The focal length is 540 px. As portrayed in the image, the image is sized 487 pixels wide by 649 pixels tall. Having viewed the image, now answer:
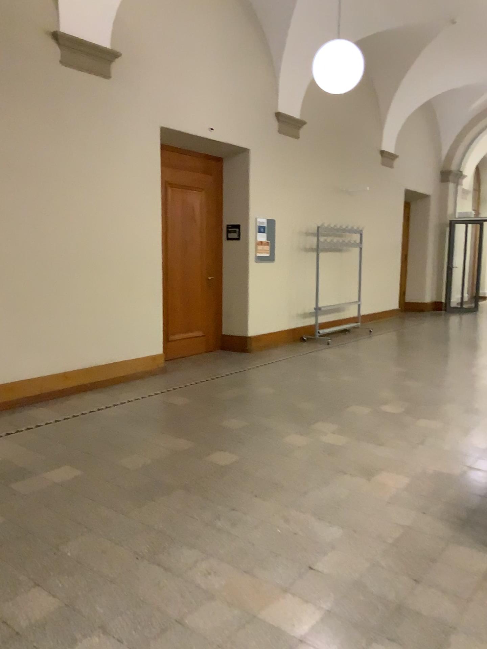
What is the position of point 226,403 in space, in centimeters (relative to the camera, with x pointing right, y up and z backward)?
(-15, -75, -473)

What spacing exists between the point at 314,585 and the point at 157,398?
9.61ft

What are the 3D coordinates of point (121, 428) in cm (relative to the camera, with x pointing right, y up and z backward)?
(-91, -83, -403)

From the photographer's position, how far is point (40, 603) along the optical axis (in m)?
2.04

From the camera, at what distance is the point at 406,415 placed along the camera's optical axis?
14.3ft

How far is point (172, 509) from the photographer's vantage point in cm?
279

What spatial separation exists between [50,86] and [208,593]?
173 inches

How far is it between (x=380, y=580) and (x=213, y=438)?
1827mm

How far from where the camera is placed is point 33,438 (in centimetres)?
381

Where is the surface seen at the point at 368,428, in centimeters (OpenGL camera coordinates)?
(94, -84, -406)

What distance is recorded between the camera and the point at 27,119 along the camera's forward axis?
4.63m

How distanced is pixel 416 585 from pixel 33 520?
1.81 meters

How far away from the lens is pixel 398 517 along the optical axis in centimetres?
273

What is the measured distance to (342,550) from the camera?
7.95ft

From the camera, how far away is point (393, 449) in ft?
12.0

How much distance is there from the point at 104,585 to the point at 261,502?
3.23 ft

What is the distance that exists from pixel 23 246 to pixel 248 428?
253cm

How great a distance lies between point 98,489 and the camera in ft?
9.86
